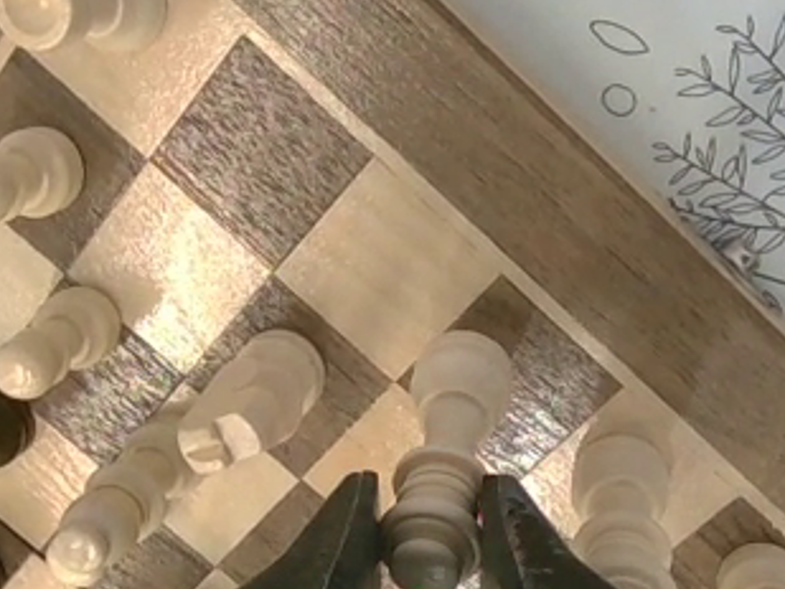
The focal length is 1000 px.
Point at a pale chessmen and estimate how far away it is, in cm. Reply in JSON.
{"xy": [463, 371], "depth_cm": 17.4}
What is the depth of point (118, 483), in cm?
17.7
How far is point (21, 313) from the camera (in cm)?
19.8
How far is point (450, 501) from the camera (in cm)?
14.0
